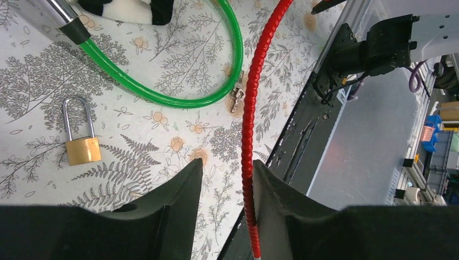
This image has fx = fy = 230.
Tell me how long the brass padlock is, end to end.
1: 7.3 cm 2: 11.0 cm
=> 1
